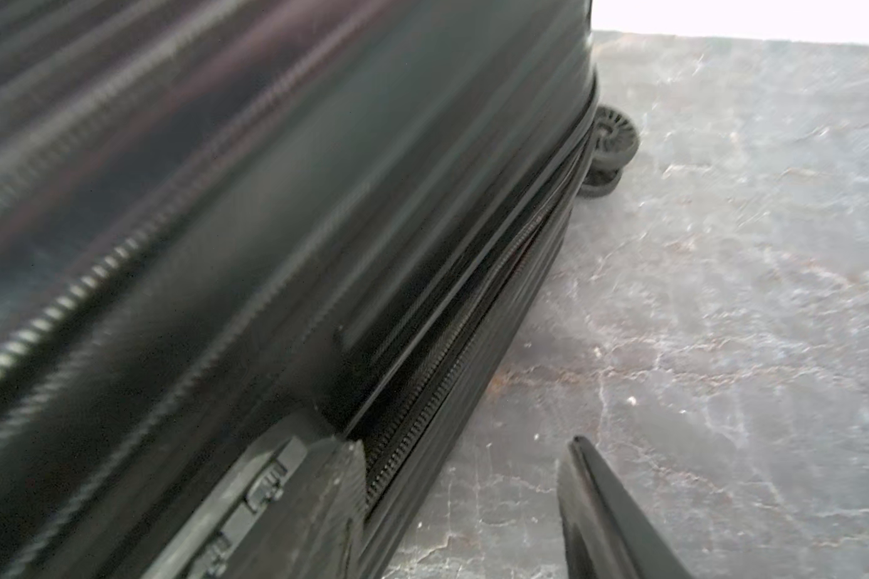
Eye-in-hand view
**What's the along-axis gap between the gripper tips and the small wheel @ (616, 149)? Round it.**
about 25 cm

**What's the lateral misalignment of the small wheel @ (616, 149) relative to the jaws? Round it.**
11 cm right

